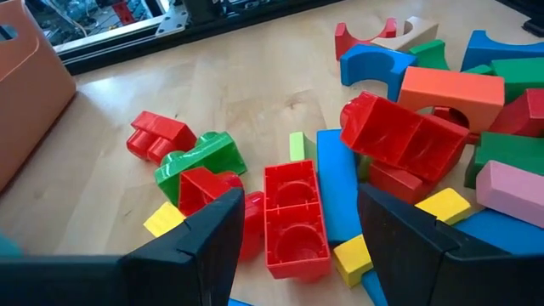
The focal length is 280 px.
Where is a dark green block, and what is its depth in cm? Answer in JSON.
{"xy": [216, 155], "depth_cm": 20.6}
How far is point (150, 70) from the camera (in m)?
0.399
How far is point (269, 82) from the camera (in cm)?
30.5
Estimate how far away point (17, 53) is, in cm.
37.3
